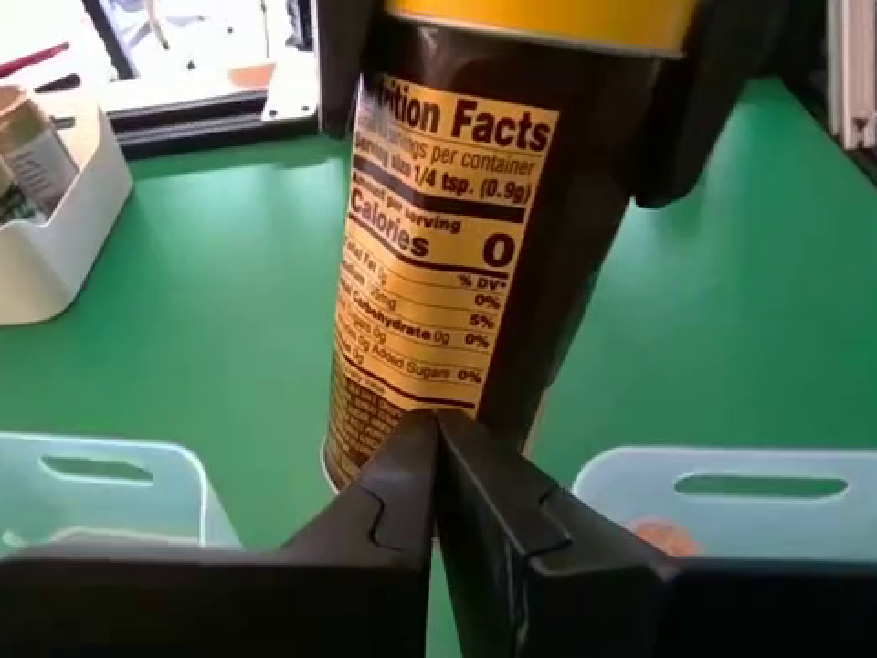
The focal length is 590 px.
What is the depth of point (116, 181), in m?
0.494
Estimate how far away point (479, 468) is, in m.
0.078
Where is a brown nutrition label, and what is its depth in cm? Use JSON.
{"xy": [448, 147], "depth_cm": 9.5}
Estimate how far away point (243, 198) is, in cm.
48.9
